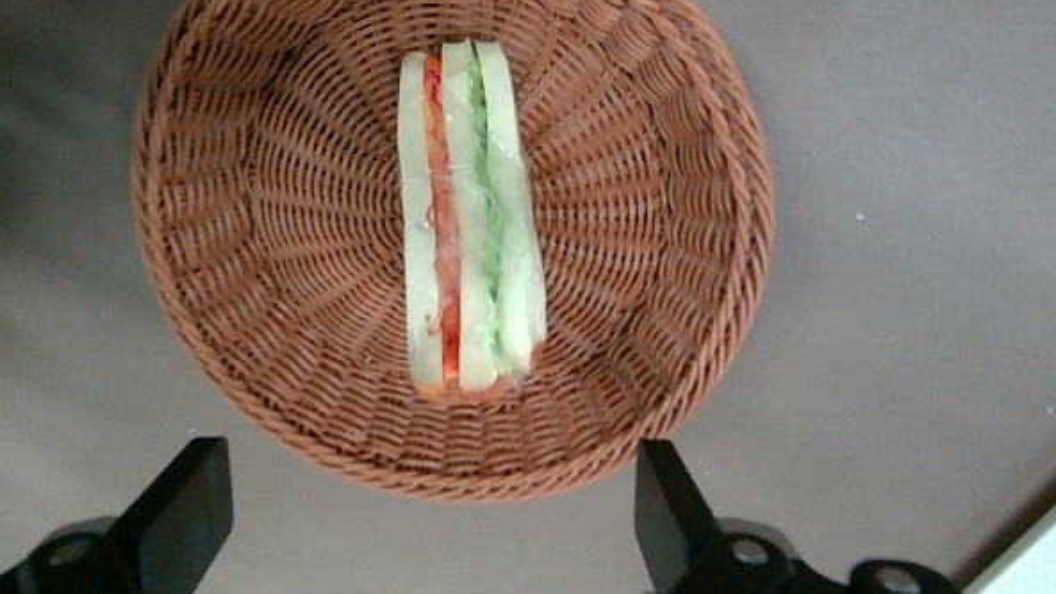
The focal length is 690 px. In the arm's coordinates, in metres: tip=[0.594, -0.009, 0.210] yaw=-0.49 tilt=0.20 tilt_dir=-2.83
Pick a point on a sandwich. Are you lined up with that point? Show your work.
Sandwich: at (470, 223)
Going straight down, the gripper lands at: (493, 286)
Gap right in the picture: about -0.011 m
Gap up in the picture: about 0.019 m
Picture right, in the arm's axes = (cos(yaw), sin(yaw)) = (cos(-0.49), sin(-0.49)) = (0.882, -0.471)
Picture up, in the arm's axes = (-sin(yaw), cos(yaw)) = (0.471, 0.882)
Move = gap right * picture right + gap up * picture up = -0.011 * (0.882, -0.471) + 0.019 * (0.471, 0.882) = (-0.001, 0.022) m
New position = tip + move = (0.594, -0.009) + (-0.001, 0.022) = (0.593, 0.013) m
Length of the move = sqrt((-0.001)^2 + 0.022^2) = 0.022 m
Lined up (within 0.02 m)? 0.022 >= 0.02, so no
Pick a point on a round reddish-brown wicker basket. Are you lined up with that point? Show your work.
Round reddish-brown wicker basket: at (254, 109)
Going straight down, the gripper lands at: (493, 286)
Gap right in the picture: about -0.134 m
Gap up in the picture: about 0.050 m
Picture right, in the arm's axes = (cos(yaw), sin(yaw)) = (cos(-0.49), sin(-0.49)) = (0.882, -0.471)
Picture up, in the arm's axes = (-sin(yaw), cos(yaw)) = (0.471, 0.882)
Move = gap right * picture right + gap up * picture up = -0.134 * (0.882, -0.471) + 0.050 * (0.471, 0.882) = (-0.095, 0.107) m
New position = tip + move = (0.594, -0.009) + (-0.095, 0.107) = (0.499, 0.098) m
Length of the move = sqrt((-0.095)^2 + 0.107^2) = 0.143 m
Lined up (within 0.02 m)? 0.143 >= 0.02, so no
